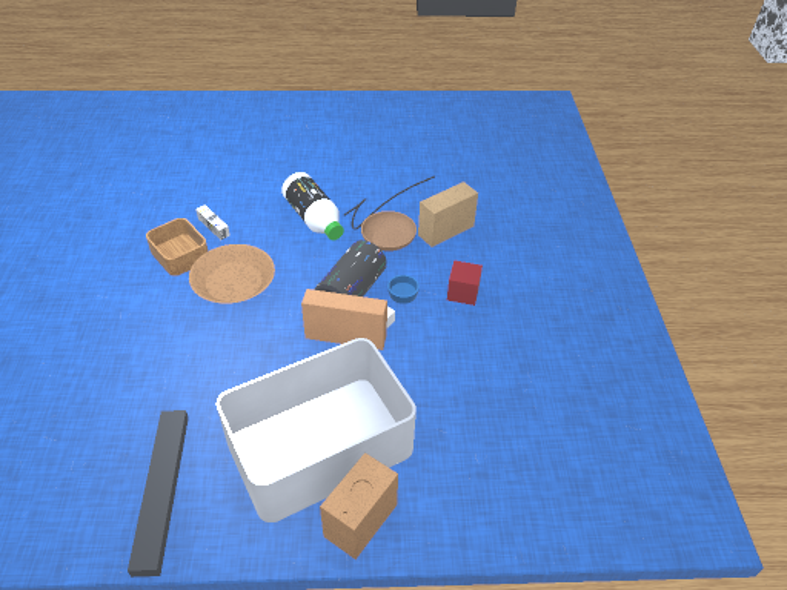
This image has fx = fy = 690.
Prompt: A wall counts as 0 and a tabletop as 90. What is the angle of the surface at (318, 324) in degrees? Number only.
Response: 0

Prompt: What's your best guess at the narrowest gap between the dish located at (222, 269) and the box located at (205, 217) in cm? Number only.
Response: 4.1

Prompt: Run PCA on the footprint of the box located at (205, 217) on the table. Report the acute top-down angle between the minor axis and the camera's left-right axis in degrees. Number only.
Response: 43

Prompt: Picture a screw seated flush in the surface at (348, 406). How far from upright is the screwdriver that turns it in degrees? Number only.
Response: 0

